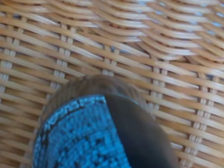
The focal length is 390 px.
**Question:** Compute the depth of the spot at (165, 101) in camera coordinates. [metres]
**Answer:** 0.177 m

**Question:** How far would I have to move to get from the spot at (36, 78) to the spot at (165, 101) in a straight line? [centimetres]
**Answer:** 5.9 cm

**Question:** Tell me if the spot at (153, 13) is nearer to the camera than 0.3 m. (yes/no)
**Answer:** Yes

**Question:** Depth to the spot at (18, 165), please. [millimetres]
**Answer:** 171 mm

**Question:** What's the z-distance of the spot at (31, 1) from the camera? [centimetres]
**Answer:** 17.1 cm

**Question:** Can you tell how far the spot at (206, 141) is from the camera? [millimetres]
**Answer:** 177 mm

